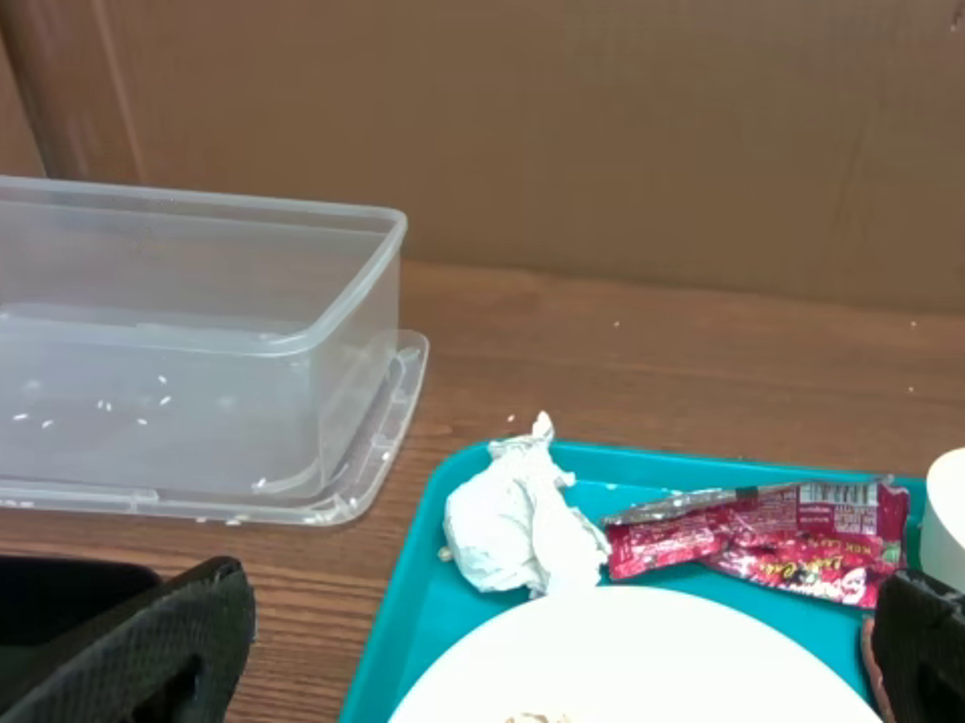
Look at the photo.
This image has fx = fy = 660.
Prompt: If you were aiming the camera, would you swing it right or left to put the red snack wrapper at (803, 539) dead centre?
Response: right

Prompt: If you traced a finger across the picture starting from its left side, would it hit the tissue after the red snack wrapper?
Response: no

